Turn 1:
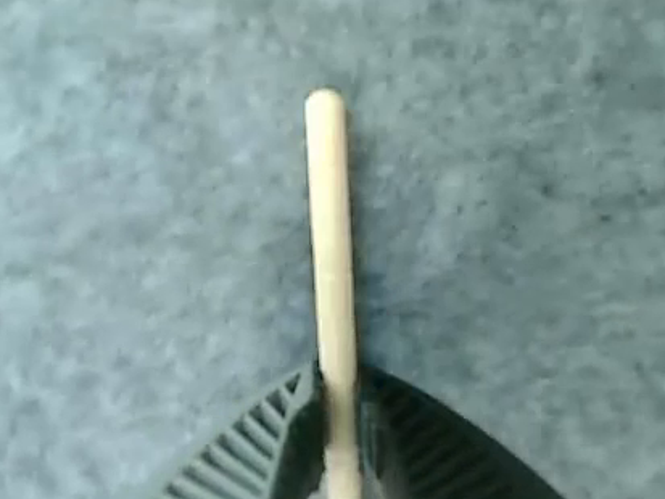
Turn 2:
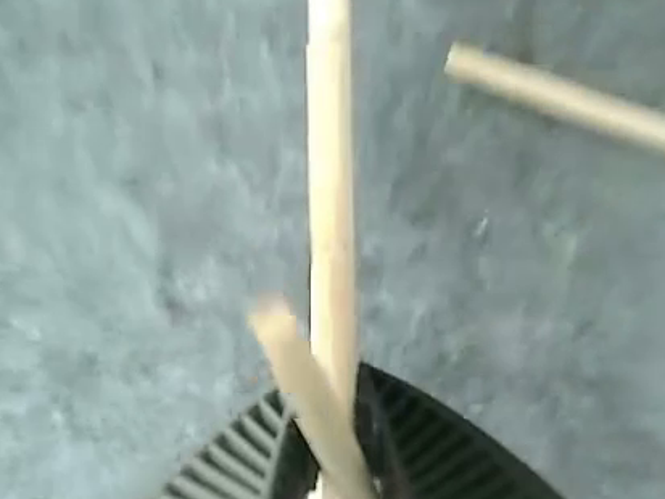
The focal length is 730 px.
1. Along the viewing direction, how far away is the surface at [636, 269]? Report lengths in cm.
About 18.6 cm.
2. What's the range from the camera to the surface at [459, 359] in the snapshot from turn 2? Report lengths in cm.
About 19.3 cm.
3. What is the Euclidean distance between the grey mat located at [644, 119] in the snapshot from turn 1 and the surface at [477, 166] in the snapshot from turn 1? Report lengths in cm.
About 2.7 cm.
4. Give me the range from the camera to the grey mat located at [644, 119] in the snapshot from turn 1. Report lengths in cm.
About 11.1 cm.
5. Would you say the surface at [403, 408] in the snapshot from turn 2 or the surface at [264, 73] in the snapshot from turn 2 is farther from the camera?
The surface at [264, 73] in the snapshot from turn 2.
